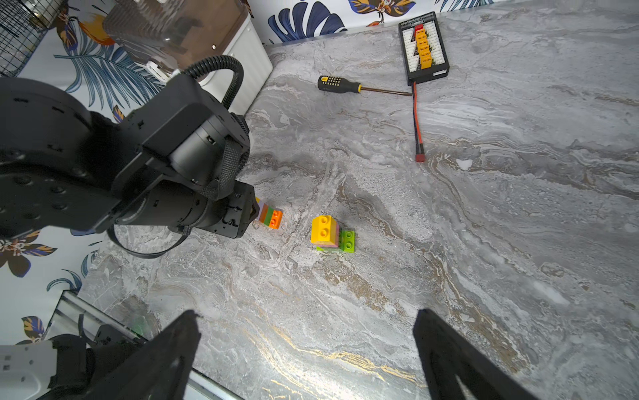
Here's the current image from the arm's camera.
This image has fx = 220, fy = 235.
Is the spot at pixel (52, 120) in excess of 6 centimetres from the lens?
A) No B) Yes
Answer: B
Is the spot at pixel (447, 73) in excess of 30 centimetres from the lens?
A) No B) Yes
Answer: B
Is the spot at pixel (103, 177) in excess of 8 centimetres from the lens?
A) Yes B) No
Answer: A
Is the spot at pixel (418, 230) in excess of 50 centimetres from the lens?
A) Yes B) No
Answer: B
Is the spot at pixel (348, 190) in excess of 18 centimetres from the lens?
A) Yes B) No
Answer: A
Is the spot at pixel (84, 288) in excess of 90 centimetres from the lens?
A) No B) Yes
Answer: A
